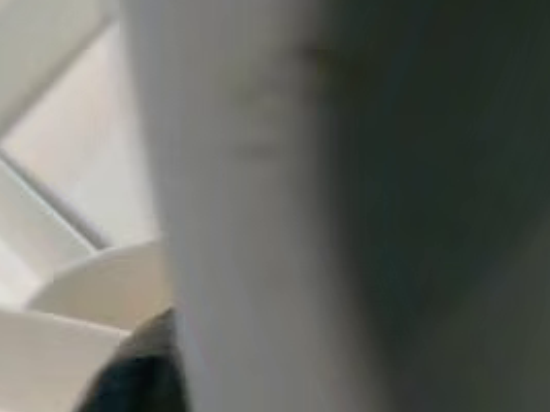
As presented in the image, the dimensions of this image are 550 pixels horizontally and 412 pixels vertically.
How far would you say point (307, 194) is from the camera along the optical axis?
6.0 centimetres

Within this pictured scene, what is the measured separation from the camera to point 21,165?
0.244 meters

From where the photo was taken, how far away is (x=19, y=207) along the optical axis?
218 millimetres

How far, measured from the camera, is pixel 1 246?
8.67 inches

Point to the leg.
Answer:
[441, 132]
